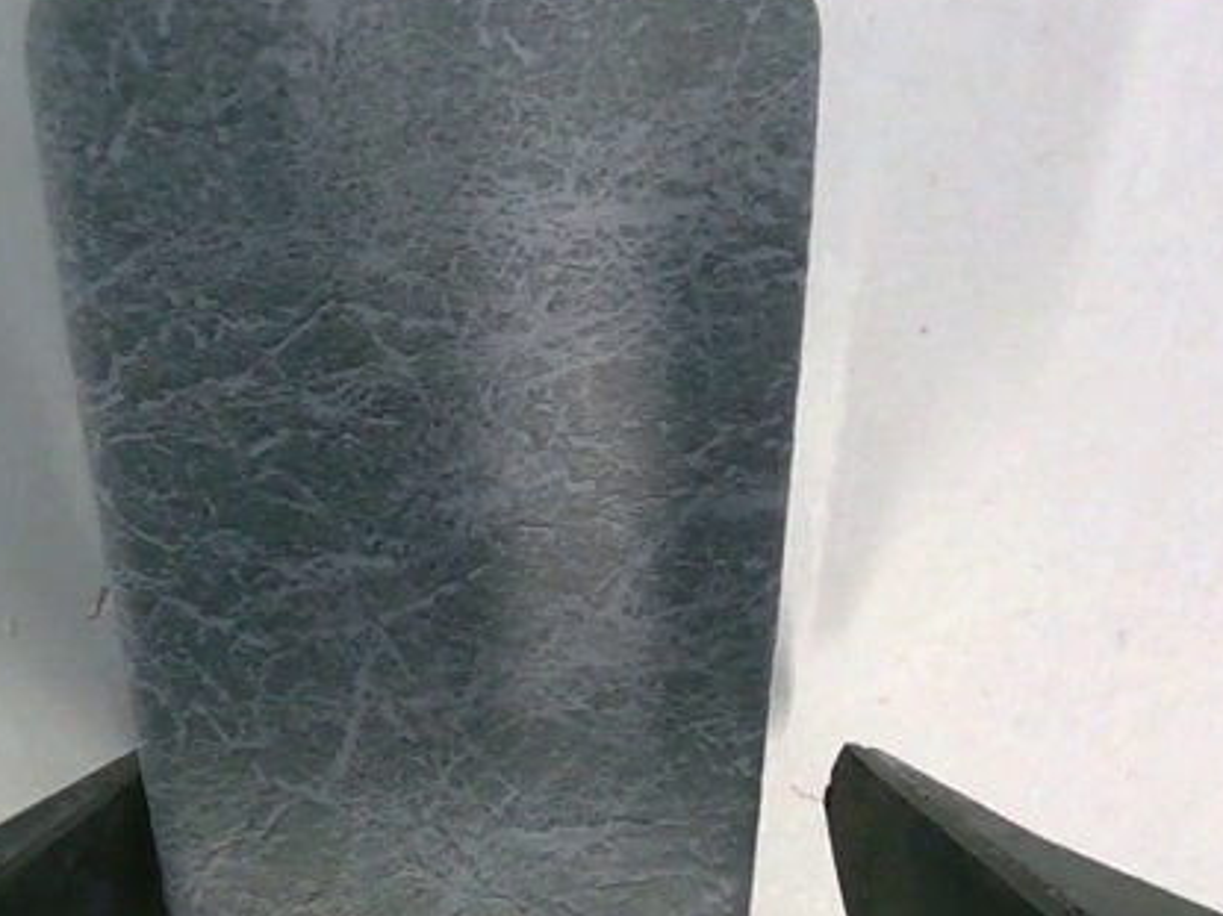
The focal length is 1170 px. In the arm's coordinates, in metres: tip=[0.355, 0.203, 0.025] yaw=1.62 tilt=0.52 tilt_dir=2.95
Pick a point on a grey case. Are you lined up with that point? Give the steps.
Grey case: pixel (431, 225)
Spot straight below the gripper: (513, 765)
Error right in the image ≈ -0.010 m
Error up in the image ≈ 0.067 m
Image right, in the arm's axes = (cos(yaw), sin(yaw)) = (cos(1.62), sin(1.62)) = (-0.049, 0.999)
Image up, in the arm's axes = (-sin(yaw), cos(yaw)) = (-0.999, -0.049)
Move = error right × image right + error up × image up = -0.010 × (-0.049, 0.999) + 0.067 × (-0.999, -0.049) = (-0.066, -0.013) m
Target = tip + move = (0.355, 0.203) + (-0.066, -0.013) = (0.289, 0.190) m
Distance to move = √((-0.066)² + (-0.013)²) = 0.067 m
Lined up (within 0.02 m)? 0.067 ≥ 0.02, so no
